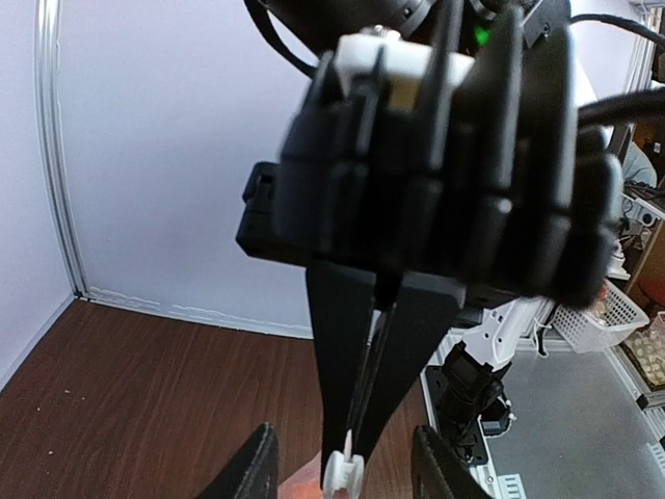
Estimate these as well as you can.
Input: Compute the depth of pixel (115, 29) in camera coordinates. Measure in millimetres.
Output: I'd estimate 404 millimetres.
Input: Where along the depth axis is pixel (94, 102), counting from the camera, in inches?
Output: Estimated at 18.0 inches.
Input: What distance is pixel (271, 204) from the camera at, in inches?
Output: Somewhere near 4.0 inches.
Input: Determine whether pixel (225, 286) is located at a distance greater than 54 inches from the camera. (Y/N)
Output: N.
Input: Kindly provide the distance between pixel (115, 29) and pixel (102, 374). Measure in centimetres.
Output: ~56.6 centimetres
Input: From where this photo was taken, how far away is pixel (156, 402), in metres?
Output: Estimated at 0.441 metres.
